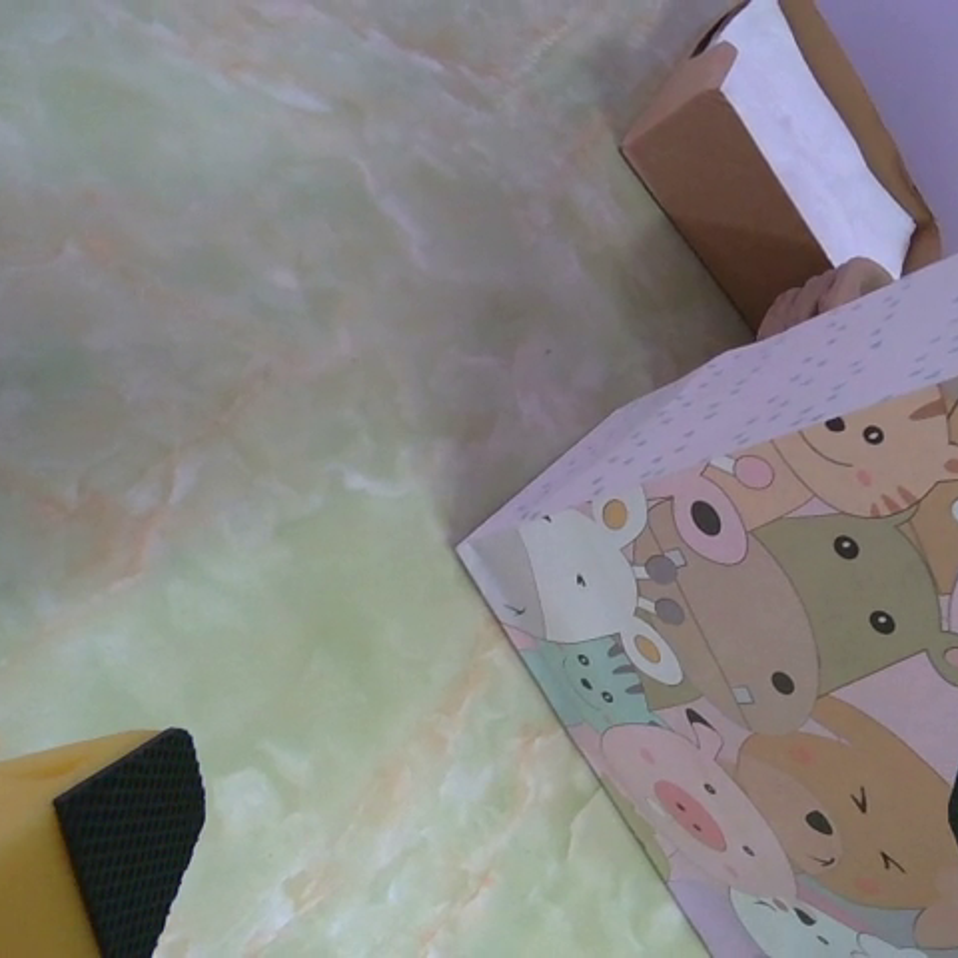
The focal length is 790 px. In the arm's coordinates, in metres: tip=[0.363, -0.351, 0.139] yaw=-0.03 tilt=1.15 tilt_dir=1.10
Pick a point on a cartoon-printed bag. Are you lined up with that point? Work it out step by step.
Cartoon-printed bag: at (895, 533)
Spot straight below the gripper: (200, 784)
Gap right in the picture ≈ 0.064 m
Gap up in the picture ≈ 0.039 m
Picture right, in the arm's axes = (cos(yaw), sin(yaw)) = (cos(-0.03), sin(-0.03)) = (1.000, -0.030)
Picture up, in the arm's axes = (-sin(yaw), cos(yaw)) = (0.030, 1.000)
Move = gap right × picture right + gap up × picture up = 0.064 × (1.000, -0.030) + 0.039 × (0.030, 1.000) = (0.065, 0.037) m
New position = tip + move = (0.363, -0.351) + (0.065, 0.037) = (0.428, -0.314) m
Length of the move = √(0.065² + 0.037²) = 0.075 m
Lined up (within 0.02 m)? 0.075 ≥ 0.02, so no
